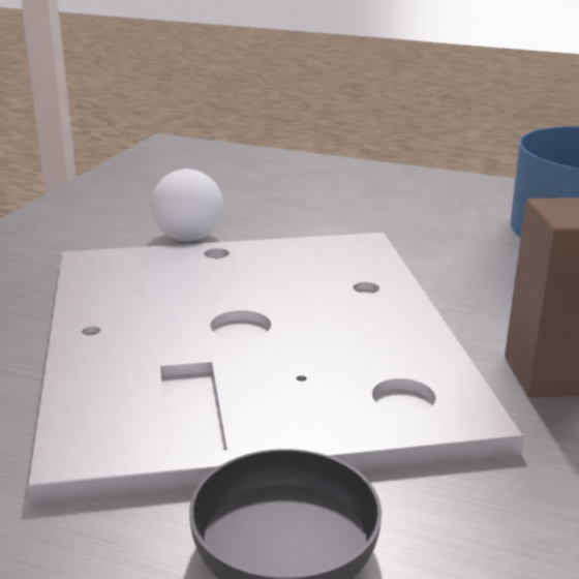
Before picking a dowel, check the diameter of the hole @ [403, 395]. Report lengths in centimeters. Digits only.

2.7

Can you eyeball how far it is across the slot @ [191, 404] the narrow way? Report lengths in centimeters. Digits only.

2.3

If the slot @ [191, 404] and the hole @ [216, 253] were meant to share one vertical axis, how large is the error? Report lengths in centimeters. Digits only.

15.1

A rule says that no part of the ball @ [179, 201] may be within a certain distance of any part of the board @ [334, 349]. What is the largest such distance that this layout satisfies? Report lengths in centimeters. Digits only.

1.0

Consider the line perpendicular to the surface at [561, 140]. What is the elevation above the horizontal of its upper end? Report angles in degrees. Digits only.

1

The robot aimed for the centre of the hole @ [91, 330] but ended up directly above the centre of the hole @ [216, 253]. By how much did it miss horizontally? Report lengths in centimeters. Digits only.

10.4

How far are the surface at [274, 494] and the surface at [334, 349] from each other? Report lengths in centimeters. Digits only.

9.8

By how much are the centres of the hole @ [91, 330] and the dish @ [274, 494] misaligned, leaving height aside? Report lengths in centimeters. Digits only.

16.1

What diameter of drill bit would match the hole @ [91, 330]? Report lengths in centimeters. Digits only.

0.9

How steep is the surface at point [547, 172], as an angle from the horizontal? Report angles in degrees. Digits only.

89

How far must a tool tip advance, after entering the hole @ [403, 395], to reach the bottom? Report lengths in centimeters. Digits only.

0.6

